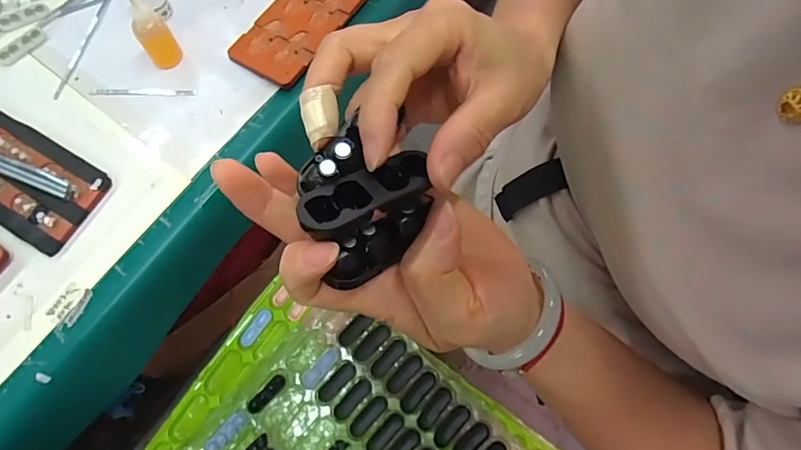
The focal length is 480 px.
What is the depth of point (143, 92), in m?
0.584
